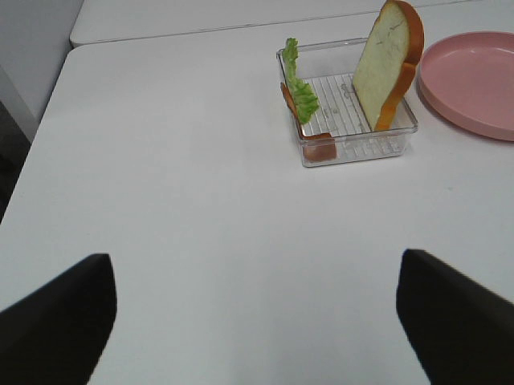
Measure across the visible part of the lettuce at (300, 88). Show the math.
Actual span ~ 10.4 cm
Opposite edges: (286, 41), (310, 118)
Span in pixels = sqrt((310 - 286)**2 + (118 - 41)**2) = 81 px
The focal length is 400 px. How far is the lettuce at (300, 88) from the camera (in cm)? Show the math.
Distance = focal length * actual span / span in pixels = 400 * 10.4 / 81 = 51.4 cm
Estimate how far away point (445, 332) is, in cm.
9.6
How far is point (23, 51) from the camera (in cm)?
55.7
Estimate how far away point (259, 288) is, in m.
0.377
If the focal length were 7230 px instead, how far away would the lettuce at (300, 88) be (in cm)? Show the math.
Distance = focal length * actual span / span in pixels = 7230 * 10.4 / 81 = 928.3 cm
